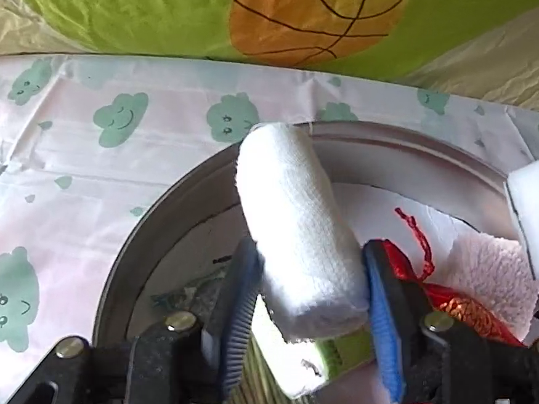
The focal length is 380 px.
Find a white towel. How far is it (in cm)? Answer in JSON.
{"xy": [315, 289], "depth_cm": 9.5}
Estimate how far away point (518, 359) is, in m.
0.07
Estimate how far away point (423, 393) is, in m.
0.07
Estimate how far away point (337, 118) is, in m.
0.34
